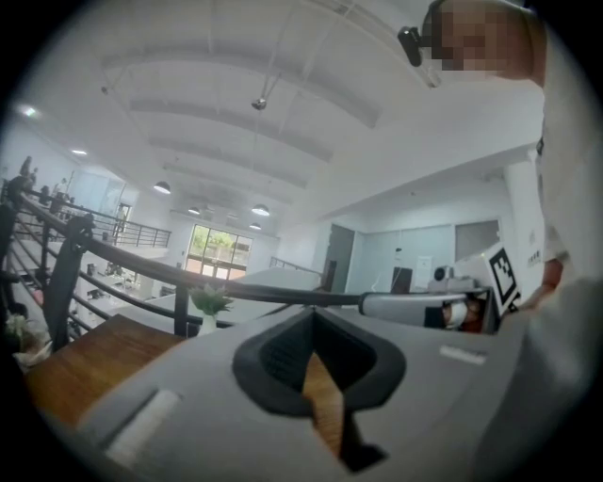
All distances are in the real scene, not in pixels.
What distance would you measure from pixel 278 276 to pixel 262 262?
4519mm

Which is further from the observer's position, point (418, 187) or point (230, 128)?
point (230, 128)

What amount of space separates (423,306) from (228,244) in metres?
6.918

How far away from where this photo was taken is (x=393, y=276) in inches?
51.59

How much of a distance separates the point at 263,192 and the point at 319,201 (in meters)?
2.831

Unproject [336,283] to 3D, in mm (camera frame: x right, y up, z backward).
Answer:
(815, -1283, -3888)

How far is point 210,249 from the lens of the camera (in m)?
5.627

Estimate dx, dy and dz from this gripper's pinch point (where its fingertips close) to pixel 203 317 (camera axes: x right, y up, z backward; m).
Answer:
(-0.395, -0.241, -0.309)

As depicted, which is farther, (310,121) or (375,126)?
(310,121)

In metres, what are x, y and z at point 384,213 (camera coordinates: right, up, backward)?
(2.198, 0.735, -3.755)

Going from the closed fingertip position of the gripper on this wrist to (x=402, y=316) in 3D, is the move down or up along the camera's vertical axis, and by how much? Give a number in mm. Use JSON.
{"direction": "down", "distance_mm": 20}

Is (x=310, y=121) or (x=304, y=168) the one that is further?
(x=304, y=168)

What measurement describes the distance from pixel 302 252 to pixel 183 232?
5.538 m

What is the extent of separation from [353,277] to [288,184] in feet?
11.941

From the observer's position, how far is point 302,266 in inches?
157.35

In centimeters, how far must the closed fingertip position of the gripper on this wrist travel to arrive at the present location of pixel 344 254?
411.5

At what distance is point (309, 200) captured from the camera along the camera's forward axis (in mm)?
3959

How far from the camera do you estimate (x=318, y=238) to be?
3.766 meters

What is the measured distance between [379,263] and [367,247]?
0.665 meters

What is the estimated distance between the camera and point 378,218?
3.945m

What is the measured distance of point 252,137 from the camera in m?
2.921

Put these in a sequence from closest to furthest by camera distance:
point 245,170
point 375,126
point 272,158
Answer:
1. point 375,126
2. point 272,158
3. point 245,170

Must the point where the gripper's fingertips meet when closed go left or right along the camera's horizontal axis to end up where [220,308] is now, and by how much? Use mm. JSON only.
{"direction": "left", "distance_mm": 329}

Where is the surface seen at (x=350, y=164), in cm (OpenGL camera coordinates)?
(79.5, 142.1, -246.4)

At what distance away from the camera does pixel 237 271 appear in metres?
6.009

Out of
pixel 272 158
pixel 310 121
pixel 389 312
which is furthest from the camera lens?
pixel 272 158

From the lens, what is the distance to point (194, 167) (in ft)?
12.749
